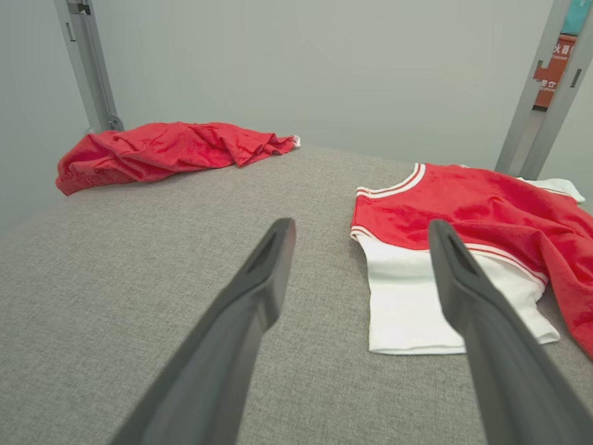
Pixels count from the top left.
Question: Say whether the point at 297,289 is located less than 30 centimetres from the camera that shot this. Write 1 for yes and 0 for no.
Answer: 1

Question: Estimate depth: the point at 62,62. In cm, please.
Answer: 73.5

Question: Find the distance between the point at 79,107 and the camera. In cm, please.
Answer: 79.4

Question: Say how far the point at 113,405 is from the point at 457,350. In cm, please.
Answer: 20.7

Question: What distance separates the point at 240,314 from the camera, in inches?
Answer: 3.0

